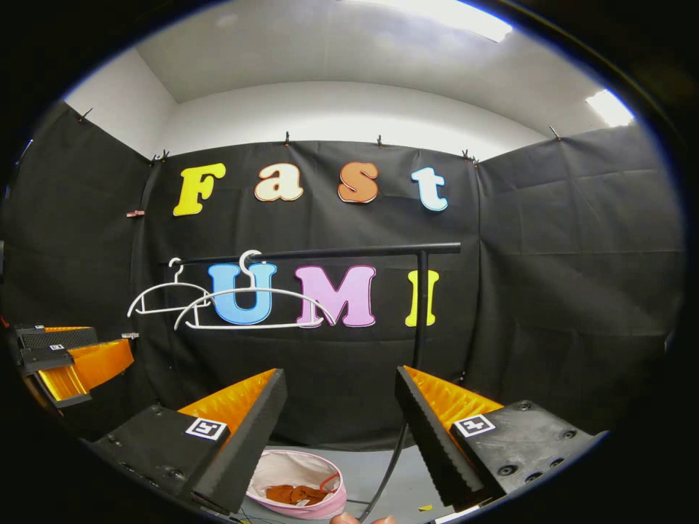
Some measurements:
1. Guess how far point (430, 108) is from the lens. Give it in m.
Approx. 1.671 m.
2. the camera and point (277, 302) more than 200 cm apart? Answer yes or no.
No.
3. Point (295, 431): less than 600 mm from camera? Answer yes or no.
No.
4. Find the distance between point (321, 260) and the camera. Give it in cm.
Approx. 103.9 cm.
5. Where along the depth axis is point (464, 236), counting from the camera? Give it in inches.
Approx. 44.9 in.
